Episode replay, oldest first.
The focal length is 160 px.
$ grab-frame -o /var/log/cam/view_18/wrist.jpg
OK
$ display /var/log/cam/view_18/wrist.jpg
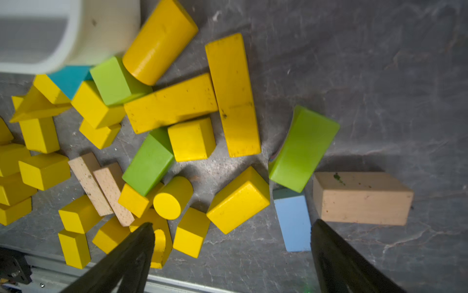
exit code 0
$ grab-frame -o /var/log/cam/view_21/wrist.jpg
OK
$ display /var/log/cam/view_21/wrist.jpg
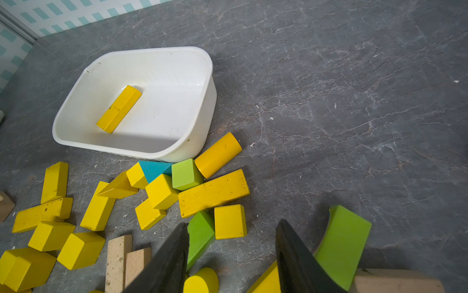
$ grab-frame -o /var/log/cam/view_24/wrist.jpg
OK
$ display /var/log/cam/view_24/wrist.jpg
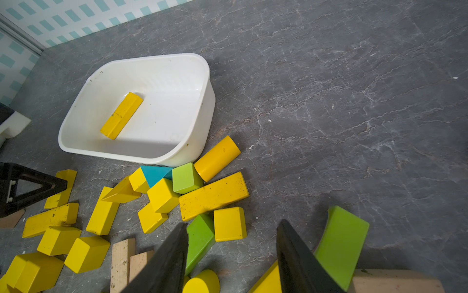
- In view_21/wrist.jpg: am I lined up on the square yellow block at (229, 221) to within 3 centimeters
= No.
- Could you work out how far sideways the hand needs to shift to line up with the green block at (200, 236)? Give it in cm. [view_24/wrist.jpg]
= left by 3.4
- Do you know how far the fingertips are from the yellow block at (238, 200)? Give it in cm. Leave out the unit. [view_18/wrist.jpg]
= 5.4
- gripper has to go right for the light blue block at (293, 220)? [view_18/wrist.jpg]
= Yes.
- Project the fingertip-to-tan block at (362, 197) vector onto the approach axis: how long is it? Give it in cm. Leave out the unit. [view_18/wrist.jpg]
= 3.3
